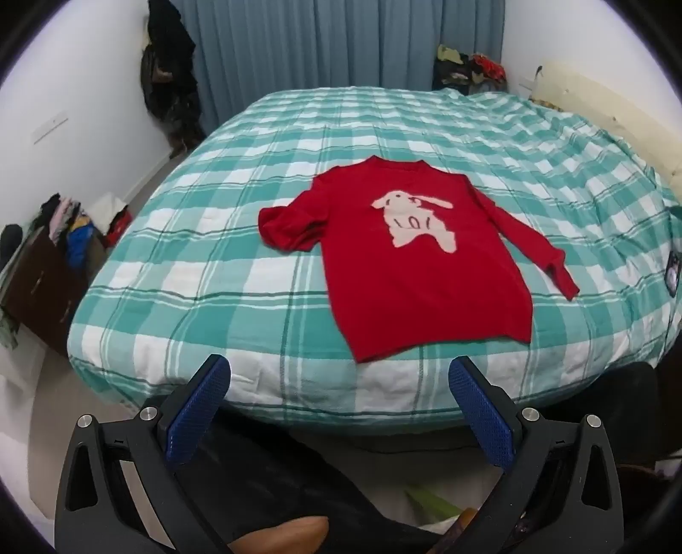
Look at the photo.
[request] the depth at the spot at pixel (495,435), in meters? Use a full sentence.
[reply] From the lens, the spot at pixel (495,435) is about 0.064 meters away.
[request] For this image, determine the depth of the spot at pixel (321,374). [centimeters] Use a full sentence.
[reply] The spot at pixel (321,374) sits 29.7 centimeters from the camera.
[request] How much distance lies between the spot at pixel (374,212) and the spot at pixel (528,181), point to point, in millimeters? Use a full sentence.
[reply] Measured point to point, the spot at pixel (374,212) and the spot at pixel (528,181) are 550 millimeters apart.
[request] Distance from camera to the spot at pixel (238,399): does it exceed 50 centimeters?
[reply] No.
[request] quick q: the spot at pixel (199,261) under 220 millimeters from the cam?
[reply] No.
